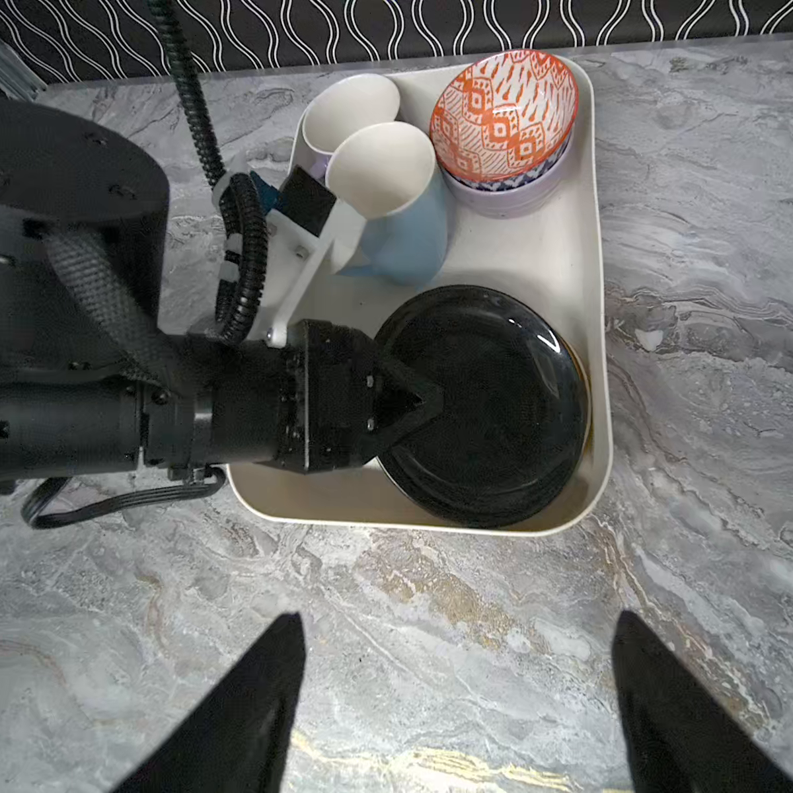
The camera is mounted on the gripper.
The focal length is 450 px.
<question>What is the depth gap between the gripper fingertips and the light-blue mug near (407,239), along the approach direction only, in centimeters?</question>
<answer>28.8 cm</answer>
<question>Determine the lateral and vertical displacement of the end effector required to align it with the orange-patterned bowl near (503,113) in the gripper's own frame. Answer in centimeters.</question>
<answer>Right by 4.6 cm / up by 11.0 cm</answer>
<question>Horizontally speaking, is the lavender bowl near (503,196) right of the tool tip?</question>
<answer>Yes</answer>
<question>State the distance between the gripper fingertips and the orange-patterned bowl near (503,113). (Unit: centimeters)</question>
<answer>40.1 cm</answer>
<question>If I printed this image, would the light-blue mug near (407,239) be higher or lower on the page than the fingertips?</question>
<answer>Higher</answer>
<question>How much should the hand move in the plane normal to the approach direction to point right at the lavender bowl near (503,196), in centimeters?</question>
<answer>Right by 4.1 cm / up by 5.3 cm</answer>
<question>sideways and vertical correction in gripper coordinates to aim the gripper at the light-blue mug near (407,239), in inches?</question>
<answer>Left by 1.3 in / up by 1.1 in</answer>
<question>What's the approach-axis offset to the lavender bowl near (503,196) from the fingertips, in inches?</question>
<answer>12.3 in</answer>
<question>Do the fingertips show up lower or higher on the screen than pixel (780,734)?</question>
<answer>Higher</answer>
